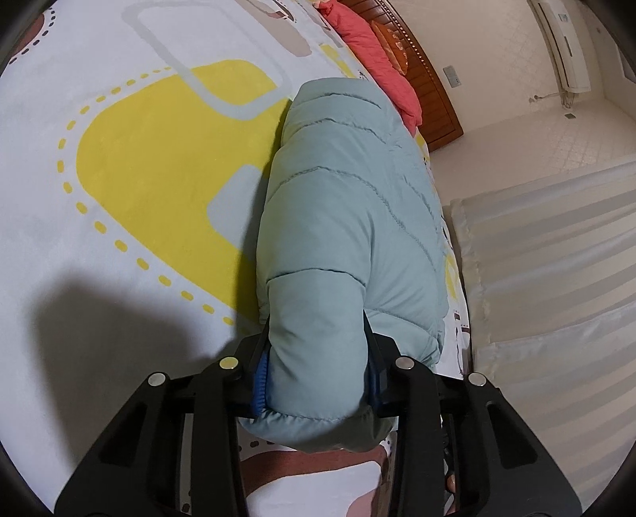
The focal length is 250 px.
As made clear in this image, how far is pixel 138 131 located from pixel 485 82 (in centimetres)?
206.9

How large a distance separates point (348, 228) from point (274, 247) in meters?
0.032

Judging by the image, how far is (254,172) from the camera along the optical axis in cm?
15.0

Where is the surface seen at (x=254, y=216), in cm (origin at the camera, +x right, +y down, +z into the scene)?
(-3.8, -2.6, 14.3)

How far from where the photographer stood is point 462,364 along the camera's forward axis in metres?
0.679

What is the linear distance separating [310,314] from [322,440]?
0.049m

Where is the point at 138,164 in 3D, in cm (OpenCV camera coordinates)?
(-8.3, -4.4, 8.6)

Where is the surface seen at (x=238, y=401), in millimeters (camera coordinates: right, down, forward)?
(-25, 44, 65)

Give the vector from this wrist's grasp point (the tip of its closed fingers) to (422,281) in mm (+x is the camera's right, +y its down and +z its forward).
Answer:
(62, -21, 7)

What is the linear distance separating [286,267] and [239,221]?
56 millimetres

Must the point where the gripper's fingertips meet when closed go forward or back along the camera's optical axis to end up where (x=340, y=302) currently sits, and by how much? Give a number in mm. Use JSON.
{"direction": "back", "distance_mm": 45}

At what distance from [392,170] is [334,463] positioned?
0.710 ft

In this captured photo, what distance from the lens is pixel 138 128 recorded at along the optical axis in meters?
0.085

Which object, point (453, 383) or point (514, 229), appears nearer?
point (453, 383)

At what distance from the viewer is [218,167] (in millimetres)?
126

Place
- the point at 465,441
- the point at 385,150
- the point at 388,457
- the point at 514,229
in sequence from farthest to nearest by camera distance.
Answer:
1. the point at 514,229
2. the point at 388,457
3. the point at 385,150
4. the point at 465,441

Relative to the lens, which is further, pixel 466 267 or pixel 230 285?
pixel 466 267

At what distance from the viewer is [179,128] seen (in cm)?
10.6

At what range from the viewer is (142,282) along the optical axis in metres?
0.081

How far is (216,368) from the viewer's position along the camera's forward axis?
0.072 m

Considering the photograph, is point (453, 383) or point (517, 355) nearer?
point (453, 383)

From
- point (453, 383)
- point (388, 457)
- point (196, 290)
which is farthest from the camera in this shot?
point (388, 457)

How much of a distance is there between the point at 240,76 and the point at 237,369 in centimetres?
21.0

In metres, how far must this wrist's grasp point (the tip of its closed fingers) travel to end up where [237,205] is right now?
0.080

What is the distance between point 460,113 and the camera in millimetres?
1400

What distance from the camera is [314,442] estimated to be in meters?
0.072

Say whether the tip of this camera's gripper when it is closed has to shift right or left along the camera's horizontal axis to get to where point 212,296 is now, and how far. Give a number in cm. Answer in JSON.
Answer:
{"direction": "left", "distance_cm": 5.0}
